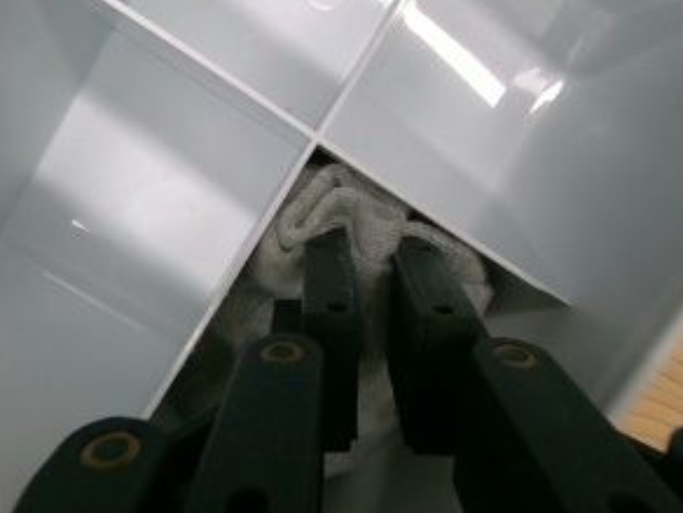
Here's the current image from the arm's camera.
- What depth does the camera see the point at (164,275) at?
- 0.147 metres
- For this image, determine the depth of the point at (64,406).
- 0.106 metres
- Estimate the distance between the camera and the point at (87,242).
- 0.143 metres
